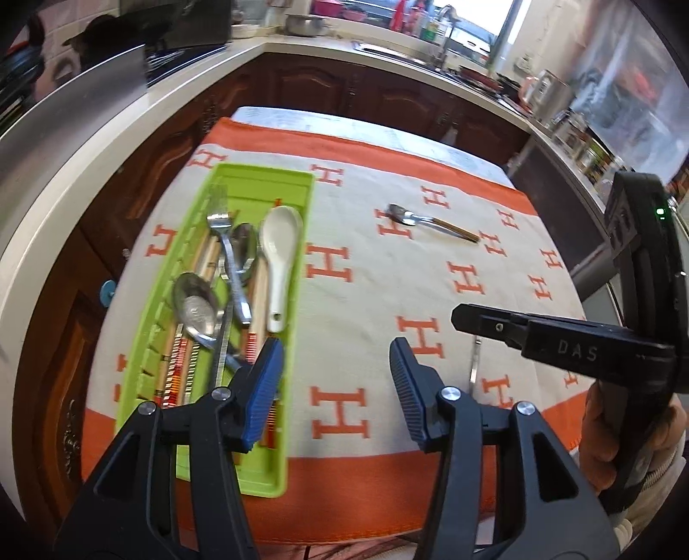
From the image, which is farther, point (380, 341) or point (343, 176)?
point (343, 176)

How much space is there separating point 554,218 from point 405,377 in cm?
98.6

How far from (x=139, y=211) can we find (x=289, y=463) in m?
0.386

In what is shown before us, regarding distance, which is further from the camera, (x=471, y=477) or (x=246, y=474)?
(x=246, y=474)

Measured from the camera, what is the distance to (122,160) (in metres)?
0.216

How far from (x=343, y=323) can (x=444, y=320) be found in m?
0.111

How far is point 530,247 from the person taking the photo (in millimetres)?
390

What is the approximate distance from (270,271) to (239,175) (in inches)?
4.99

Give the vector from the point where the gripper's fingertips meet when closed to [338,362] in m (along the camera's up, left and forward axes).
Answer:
(-0.043, -0.001, 0.084)

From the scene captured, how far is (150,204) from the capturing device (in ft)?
1.115

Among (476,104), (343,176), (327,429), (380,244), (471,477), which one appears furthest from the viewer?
(476,104)

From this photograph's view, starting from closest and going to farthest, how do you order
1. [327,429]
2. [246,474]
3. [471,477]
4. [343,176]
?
[471,477], [246,474], [327,429], [343,176]

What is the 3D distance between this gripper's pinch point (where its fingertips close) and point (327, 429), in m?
0.103

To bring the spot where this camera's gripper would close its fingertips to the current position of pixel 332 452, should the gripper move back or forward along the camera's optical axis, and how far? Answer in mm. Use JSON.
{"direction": "forward", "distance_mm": 39}

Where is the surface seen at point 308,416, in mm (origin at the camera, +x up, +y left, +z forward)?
(-114, 23, 184)

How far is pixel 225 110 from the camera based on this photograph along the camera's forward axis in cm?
55.1

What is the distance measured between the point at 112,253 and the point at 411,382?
14.65 inches

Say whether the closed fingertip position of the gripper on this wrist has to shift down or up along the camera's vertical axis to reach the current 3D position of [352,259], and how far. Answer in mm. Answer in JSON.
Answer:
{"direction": "up", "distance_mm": 47}

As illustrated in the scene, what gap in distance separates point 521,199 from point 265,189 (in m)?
0.538

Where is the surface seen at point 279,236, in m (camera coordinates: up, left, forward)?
(0.034, 0.057, 0.252)

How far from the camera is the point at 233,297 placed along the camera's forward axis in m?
0.214

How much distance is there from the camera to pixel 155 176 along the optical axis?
337 millimetres

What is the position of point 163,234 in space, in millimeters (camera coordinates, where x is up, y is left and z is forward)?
(39, 188, 241)

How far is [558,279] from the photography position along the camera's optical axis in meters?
0.358

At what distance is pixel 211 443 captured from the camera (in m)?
0.055

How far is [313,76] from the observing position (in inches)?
28.31

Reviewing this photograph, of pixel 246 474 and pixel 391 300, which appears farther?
pixel 391 300
